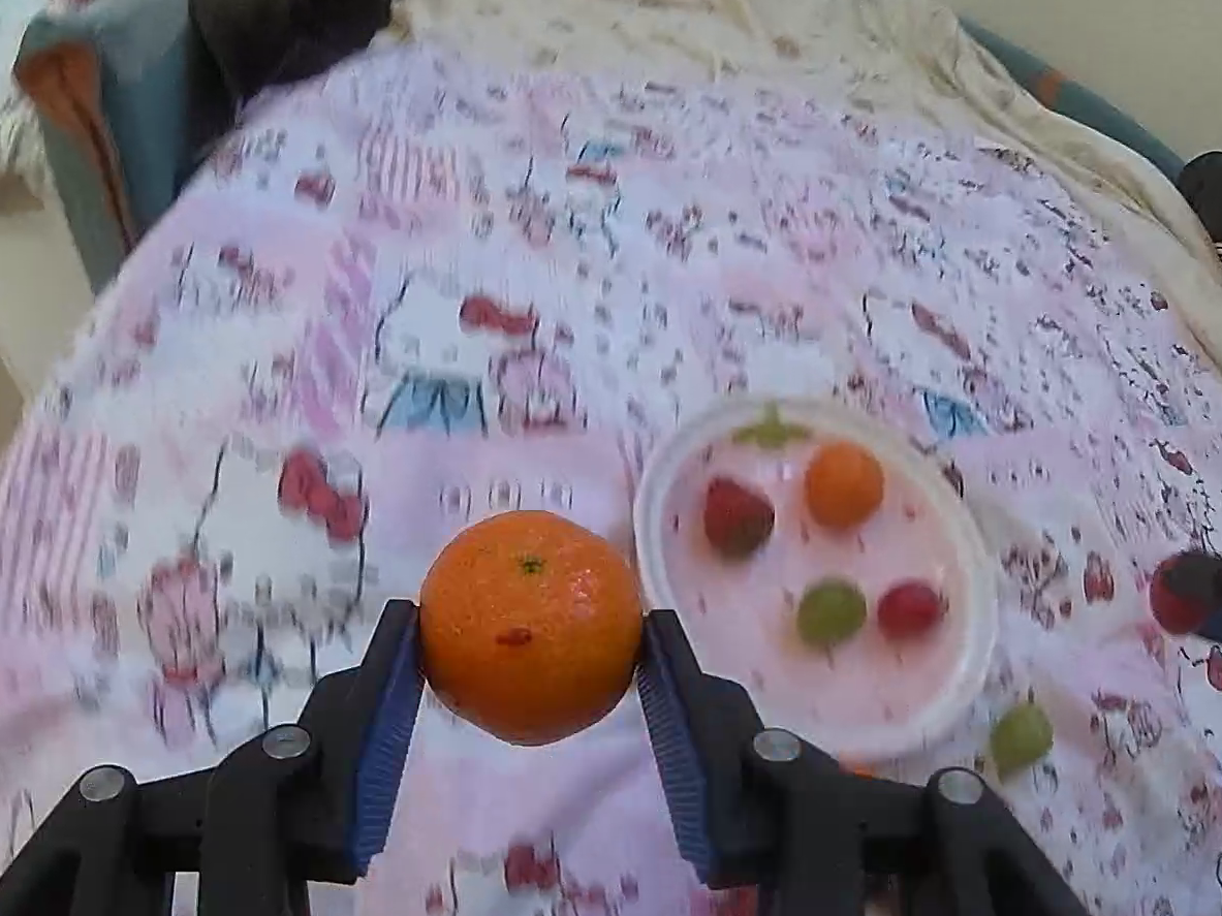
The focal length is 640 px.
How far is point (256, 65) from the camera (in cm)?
58.5
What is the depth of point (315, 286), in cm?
33.3
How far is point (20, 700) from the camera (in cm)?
18.2
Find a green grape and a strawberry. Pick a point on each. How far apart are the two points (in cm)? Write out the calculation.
Green grape: pixel (832, 612), depth ~ 25.0 cm
Strawberry: pixel (740, 514), depth ~ 27.4 cm
Difference across the image ~ 5.6 cm
Depth difference = 27.4 - 25.0 = 2.4 cm
Total distance = sqrt(difference across the image**2 + depth difference**2) = sqrt(5.6**2 + 2.4**2) = 6.1 cm
